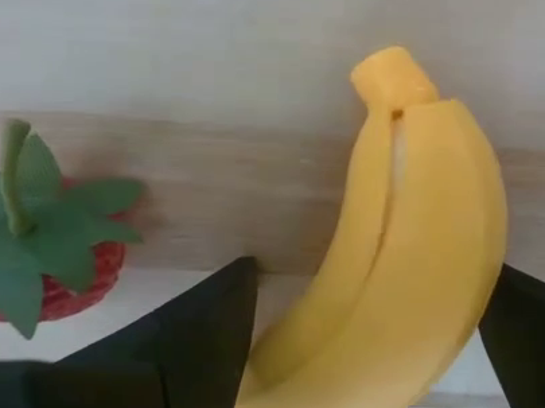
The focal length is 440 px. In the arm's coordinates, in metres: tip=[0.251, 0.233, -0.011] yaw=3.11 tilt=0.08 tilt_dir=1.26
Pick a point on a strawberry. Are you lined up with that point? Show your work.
Strawberry: at (27, 243)
Going straight down, the gripper lands at: (366, 272)
Gap right in the picture: about -0.063 m
Gap up in the picture: about 0.023 m
Picture right, in the arm's axes = (cos(yaw), sin(yaw)) = (cos(3.11), sin(3.11)) = (-1.000, 0.032)
Picture up, in the arm's axes = (-sin(yaw), cos(yaw)) = (-0.032, -1.000)
Move = gap right * picture right + gap up * picture up = -0.063 * (-1.000, 0.032) + 0.023 * (-0.032, -1.000) = (0.062, -0.025) m
Target = tip + move = (0.251, 0.233) + (0.062, -0.025) = (0.313, 0.208) m
Distance to move = sqrt(0.062^2 + (-0.025)^2) = 0.067 m
Lined up (within 0.02 m)? 0.067 >= 0.02, so no
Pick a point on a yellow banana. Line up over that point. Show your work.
Yellow banana: at (409, 263)
Going straight down, the gripper lands at: (366, 272)
Gap right in the picture: about 0.005 m
Gap up in the picture: about 0.021 m
Picture right, in the arm's axes = (cos(yaw), sin(yaw)) = (cos(3.11), sin(3.11)) = (-1.000, 0.032)
Picture up, in the arm's axes = (-sin(yaw), cos(yaw)) = (-0.032, -1.000)
Move = gap right * picture right + gap up * picture up = 0.005 * (-1.000, 0.032) + 0.021 * (-0.032, -1.000) = (-0.006, -0.021) m
Target = tip + move = (0.251, 0.233) + (-0.006, -0.021) = (0.245, 0.212) m
Distance to move = sqrt((-0.006)^2 + (-0.021)^2) = 0.022 m
Already lined up (within 0.02 m)? 0.022 >= 0.02, so no
